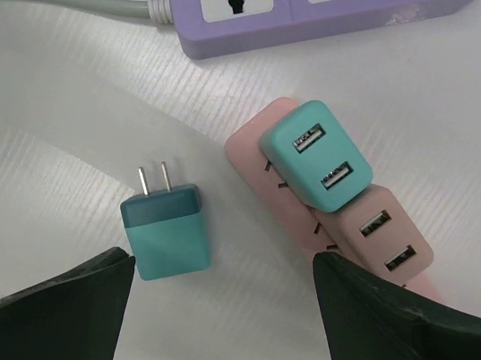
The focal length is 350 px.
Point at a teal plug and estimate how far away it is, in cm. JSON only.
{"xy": [306, 147], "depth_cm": 13.3}
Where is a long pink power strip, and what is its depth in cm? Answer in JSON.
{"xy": [293, 214], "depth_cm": 18.3}
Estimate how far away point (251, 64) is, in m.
0.196
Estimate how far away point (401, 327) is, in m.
0.075
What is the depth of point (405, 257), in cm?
14.0
